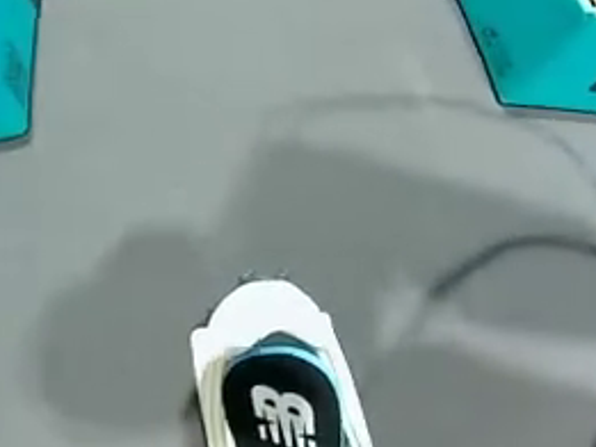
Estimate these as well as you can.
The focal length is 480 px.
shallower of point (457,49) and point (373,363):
Point (373,363).
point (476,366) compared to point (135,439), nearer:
Point (135,439).
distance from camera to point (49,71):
0.35m.
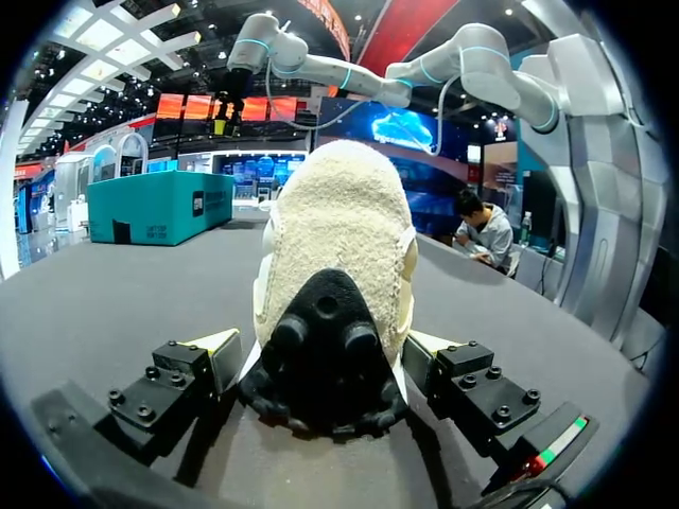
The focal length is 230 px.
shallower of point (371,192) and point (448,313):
Point (371,192).
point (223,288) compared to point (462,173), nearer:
Point (223,288).
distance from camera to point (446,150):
2.37m.
